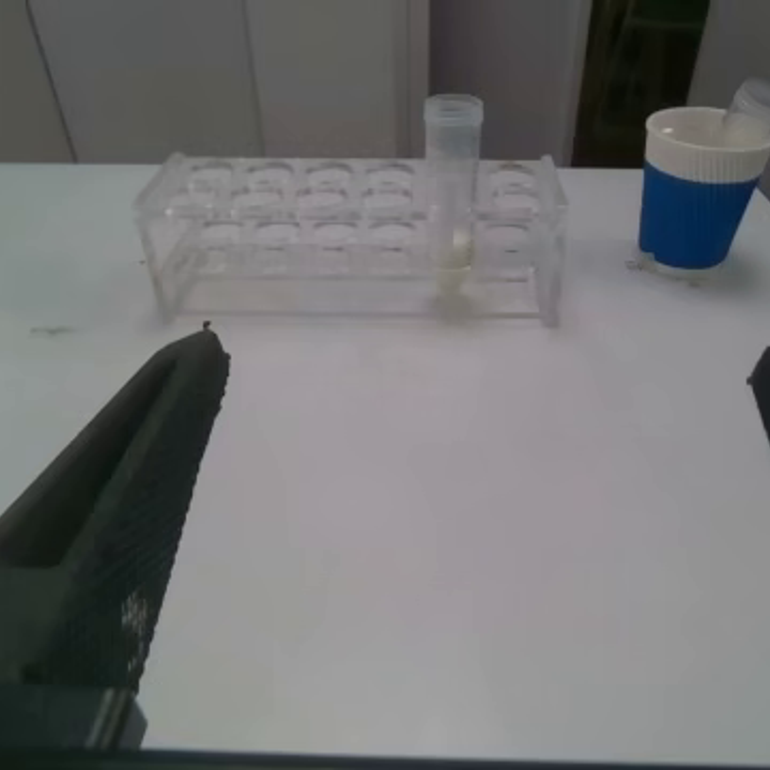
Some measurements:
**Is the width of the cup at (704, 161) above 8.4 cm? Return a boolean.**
false

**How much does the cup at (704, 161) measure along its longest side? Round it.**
11 cm

